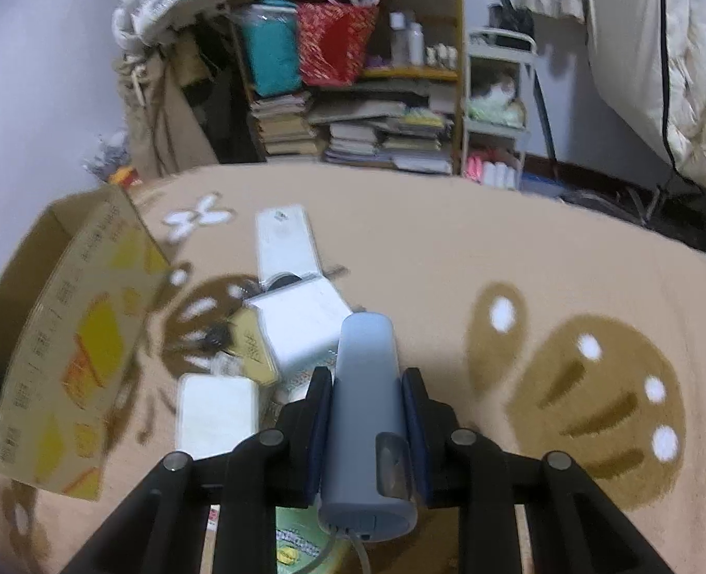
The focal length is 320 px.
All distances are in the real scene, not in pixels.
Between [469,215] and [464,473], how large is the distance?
0.28m

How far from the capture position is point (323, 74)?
2.382 feet

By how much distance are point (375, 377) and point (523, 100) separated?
1062 millimetres

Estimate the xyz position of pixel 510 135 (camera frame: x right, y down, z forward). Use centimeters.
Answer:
(43.7, -42.8, 74.7)

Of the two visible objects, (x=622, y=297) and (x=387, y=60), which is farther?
(x=387, y=60)

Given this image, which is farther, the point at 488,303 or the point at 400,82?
the point at 400,82

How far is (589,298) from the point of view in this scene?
21.5 cm

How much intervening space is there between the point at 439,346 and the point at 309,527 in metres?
0.14

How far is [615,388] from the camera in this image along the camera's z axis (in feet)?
0.53

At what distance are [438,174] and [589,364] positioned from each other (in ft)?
3.01

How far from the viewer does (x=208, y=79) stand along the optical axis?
2.834 ft

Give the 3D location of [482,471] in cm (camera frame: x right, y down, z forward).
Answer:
(3.0, 4.3, 6.1)

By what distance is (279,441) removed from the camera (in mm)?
75

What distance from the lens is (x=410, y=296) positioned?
0.790 ft

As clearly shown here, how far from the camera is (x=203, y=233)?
32.3 centimetres

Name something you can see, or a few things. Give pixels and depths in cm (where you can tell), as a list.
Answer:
- white cart (496, 111): 73.5 cm
- beige carpet (548, 272): 23.9 cm
- white square case (216, 415): 15.5 cm
- cluttered bookshelf (356, 85)

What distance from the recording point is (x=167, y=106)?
81.3cm

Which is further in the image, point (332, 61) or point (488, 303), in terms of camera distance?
point (332, 61)
